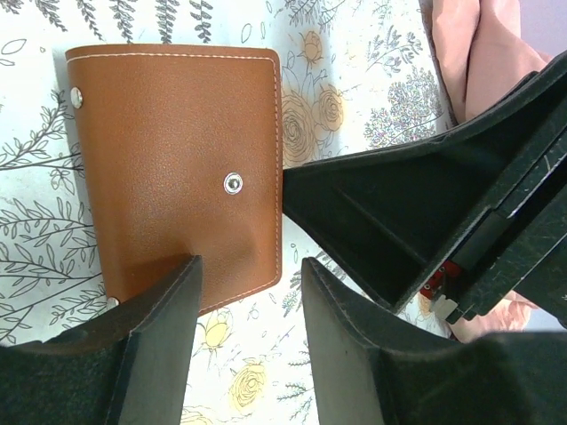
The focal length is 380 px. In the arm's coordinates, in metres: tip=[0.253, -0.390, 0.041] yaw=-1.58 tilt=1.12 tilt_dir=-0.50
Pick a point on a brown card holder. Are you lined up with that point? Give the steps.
Brown card holder: pixel (179, 113)
Where the gripper would land, going straight down: (229, 261)
Gap right in the picture: about -0.030 m
Gap up in the picture: about 0.055 m
Picture right, in the arm's axes = (cos(yaw), sin(yaw)) = (cos(-1.58), sin(-1.58)) = (-0.009, -1.000)
Picture up, in the arm's axes = (-sin(yaw), cos(yaw)) = (1.000, -0.009)
Move = gap right * picture right + gap up * picture up = -0.030 * (-0.009, -1.000) + 0.055 * (1.000, -0.009) = (0.055, 0.030) m
New position = tip + move = (0.253, -0.390) + (0.055, 0.030) = (0.308, -0.360) m
Length of the move = sqrt(0.055^2 + 0.030^2) = 0.063 m
Lined up (within 0.02 m)? 0.063 >= 0.02, so no
